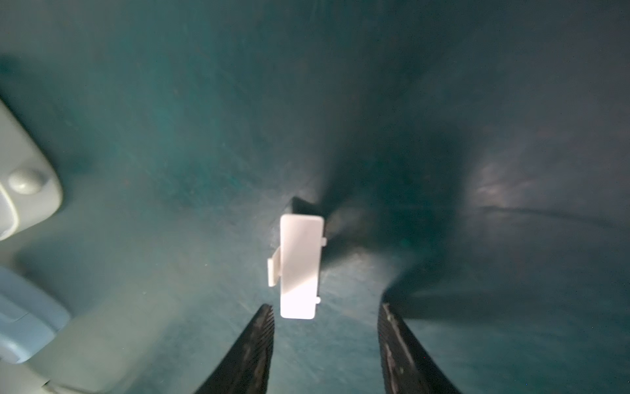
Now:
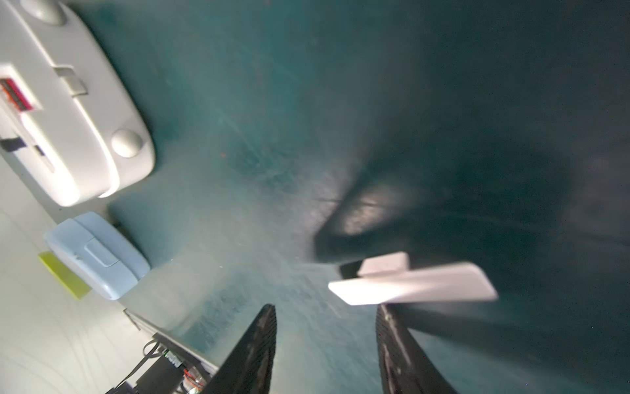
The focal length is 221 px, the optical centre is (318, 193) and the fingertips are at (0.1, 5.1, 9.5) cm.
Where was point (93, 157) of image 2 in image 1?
out of view
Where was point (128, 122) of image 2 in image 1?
[28, 161]
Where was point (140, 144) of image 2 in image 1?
[43, 181]
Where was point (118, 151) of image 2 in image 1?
[16, 189]
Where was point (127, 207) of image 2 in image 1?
[37, 252]
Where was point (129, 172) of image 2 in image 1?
[31, 209]
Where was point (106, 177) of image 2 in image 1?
[2, 216]
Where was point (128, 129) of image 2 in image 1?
[28, 167]
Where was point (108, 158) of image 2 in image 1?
[3, 195]
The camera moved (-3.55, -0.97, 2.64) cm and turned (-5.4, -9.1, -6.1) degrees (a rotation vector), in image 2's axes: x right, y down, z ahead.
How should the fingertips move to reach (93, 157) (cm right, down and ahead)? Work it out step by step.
Match in image 1: out of view, so can't triangulate
Estimated depth: about 10.6 cm
Right of the camera: about -10.9 cm
Down from the camera: about -1.6 cm
Offset = (right, down, depth) - fingertips = (-10.9, -1.6, 10.6) - (0.1, 5.1, 9.5) = (-11.0, -6.7, 1.1) cm
If I closed now, would that point be between the fingertips? no
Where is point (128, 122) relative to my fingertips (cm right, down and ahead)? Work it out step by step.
Match in image 1: (28, 161)
Lens distortion: small
With the camera's turn undone = (28, 161) rotated by (5.4, 9.1, 6.1) degrees = (108, 122)
Parallax in x = 108 - 128 = -20 px
Pixels from centre = 108 - 318 = -210 px
Depth = (focal length * move right - pixels from centre * move ahead) / parallax = (221 * (-3.55) - (-210) * 2.64) / (-20) = (-784.55 - (-554.4)) / (-20) = -230.15 / (-20) = 11.5 cm
Right of the camera: about -10.0 cm
Down from the camera: about -3.5 cm
Offset = (right, down, depth) - fingertips = (-10.0, -3.5, 11.5) - (0.1, 5.1, 9.5) = (-10.1, -8.6, 2.0) cm
If I closed now, would that point be between the fingertips? no
